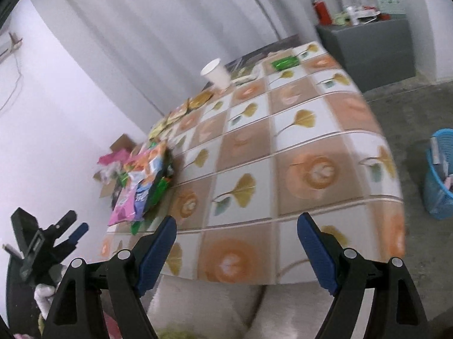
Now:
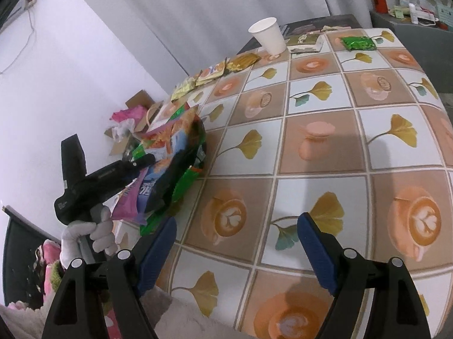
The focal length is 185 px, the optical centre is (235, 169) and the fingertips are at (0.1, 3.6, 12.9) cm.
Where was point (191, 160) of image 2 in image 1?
[164, 175]
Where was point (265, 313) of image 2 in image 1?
[212, 260]
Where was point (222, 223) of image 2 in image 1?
[184, 210]
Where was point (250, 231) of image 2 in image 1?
[200, 209]
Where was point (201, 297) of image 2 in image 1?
[172, 263]
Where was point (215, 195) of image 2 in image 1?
[180, 195]
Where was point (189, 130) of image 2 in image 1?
[163, 157]
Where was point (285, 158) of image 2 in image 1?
[221, 161]
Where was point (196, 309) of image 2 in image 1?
[170, 274]
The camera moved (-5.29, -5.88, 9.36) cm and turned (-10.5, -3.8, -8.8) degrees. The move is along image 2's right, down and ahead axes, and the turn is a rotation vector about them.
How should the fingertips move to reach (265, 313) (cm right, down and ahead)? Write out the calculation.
Match in image 1: (212, 260)
Lens distortion: too large to triangulate
Depth ~ 11.9 cm
Right of the camera ~ 2.5 cm
Down from the camera ~ 12.2 cm
From the fingertips = (right, down, depth) - fingertips = (2.5, 12.2, 11.9) - (0.1, 3.6, 12.9) = (2.4, 8.6, -1.0) cm
Is that point where the fingertips would close? no
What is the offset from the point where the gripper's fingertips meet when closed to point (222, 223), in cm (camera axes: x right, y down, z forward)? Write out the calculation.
Match in image 1: (184, 210)
Lens distortion: small
With the camera's turn undone = (184, 210) rotated by (10.5, 3.8, 8.8) degrees = (195, 168)
Shift in y = 168 - 223 = -55 px
Pixels from centre = 168 - 169 = -1 px
Depth = (focal length * move down - pixels from centre * move ahead) / shift = (185 * (-5.88) - (-1) * 9.36) / (-55) = (-1087.8 - (-9.36)) / (-55) = -1078.44 / (-55) = 19.6 cm
Right of the camera = (x - centre x) * depth / focal length = (222 - 235) * 19.6 / 185 = -1.4 cm
Down from the camera = (y - centre y) * depth / focal length = (223 - 169) * 19.6 / 185 = 5.7 cm
From the fingertips = (right, down, depth) - fingertips = (-1.4, 5.7, 19.6) - (0.1, 3.6, 12.9) = (-1.5, 2.1, 6.7) cm
Is that point where the fingertips would close? no
